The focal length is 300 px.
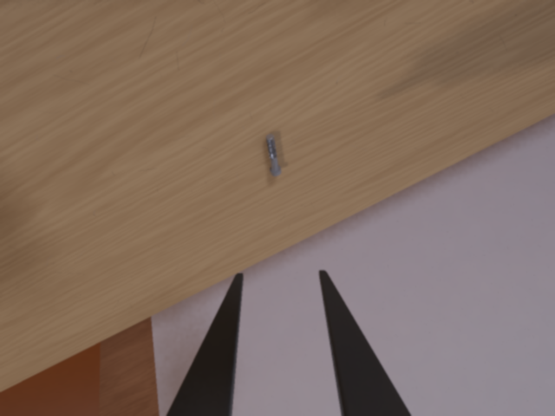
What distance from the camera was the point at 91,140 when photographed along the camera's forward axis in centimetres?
18.3

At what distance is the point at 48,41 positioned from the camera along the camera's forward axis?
0.140m

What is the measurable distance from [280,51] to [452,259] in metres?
0.608

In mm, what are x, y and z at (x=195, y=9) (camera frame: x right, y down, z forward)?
(-40, -98, 150)

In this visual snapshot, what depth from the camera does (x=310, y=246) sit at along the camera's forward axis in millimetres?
751

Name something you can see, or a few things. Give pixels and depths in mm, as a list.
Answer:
- bolt [273,156]: 231 mm

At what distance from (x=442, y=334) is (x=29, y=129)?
0.662 meters

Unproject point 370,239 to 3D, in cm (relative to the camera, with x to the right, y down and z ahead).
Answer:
(21.7, 7.4, 70.8)

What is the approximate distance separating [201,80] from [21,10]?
81 mm

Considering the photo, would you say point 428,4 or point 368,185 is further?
point 368,185

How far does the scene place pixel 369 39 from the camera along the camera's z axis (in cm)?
19.3

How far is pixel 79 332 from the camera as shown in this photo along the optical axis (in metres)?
0.347

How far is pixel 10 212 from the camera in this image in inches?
7.92

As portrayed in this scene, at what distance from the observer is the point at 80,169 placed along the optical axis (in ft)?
0.637

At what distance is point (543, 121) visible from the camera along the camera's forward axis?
710 mm

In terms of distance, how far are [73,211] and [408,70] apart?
26.2cm

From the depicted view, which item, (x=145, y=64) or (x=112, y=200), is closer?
(x=145, y=64)

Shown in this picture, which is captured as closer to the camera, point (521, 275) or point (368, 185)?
point (368, 185)
